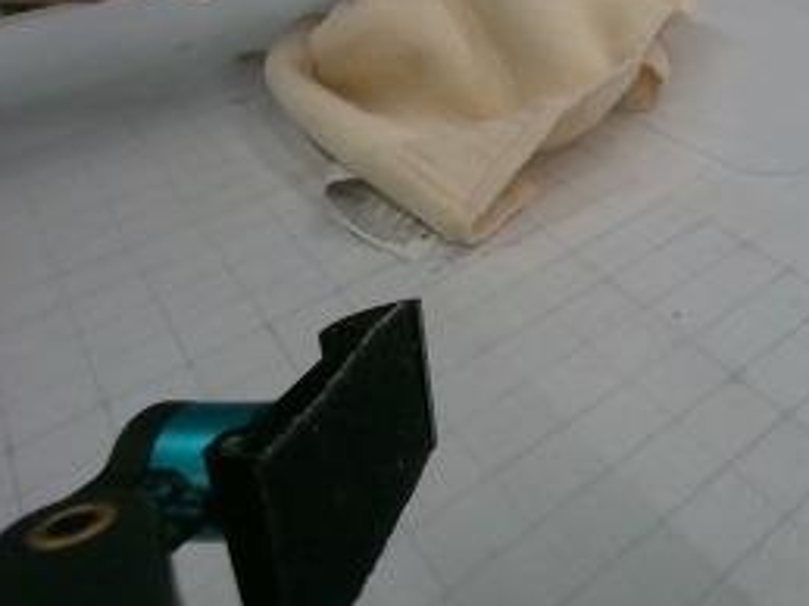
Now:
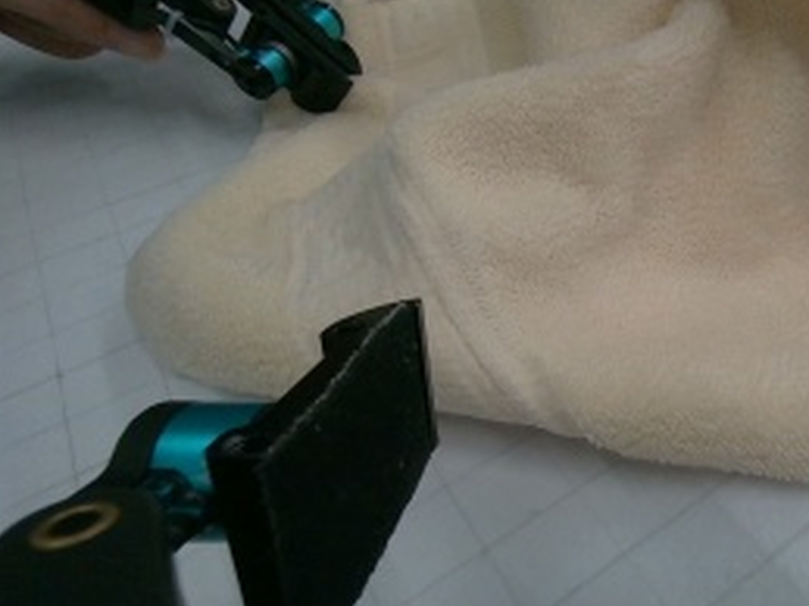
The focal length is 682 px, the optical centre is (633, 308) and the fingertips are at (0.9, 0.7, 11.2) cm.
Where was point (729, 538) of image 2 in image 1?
[681, 564]
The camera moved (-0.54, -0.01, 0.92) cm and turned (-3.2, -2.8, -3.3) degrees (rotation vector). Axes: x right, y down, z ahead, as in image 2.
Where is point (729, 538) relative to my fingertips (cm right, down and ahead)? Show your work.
Same point in image 1: (681, 564)
Lens distortion: small
Corrected for the turn = (681, 564) rotated by (3.2, 2.8, 3.3) degrees = (700, 526)
Shift in x = 700 - 729 = -29 px
Pixels from centre = 700 - 633 = 67 px
Depth = (focal length * move right - pixels from centre * move ahead) / shift = (682 * (-0.54) - 67 * 0.92) / (-29) = (-368.28 - 61.64) / (-29) = -429.92 / (-29) = 14.8 cm
Right of the camera = (x - centre x) * depth / focal length = (729 - 633) * 14.8 / 682 = 2.1 cm
Down from the camera = (y - centre y) * depth / focal length = (538 - 308) * 14.8 / 682 = 5.0 cm
Offset = (right, down, depth) - fingertips = (2.1, 5.0, 14.8) - (0.9, 0.7, 11.2) = (1.2, 4.3, 3.6) cm
If I closed now, would that point be between the fingertips? no
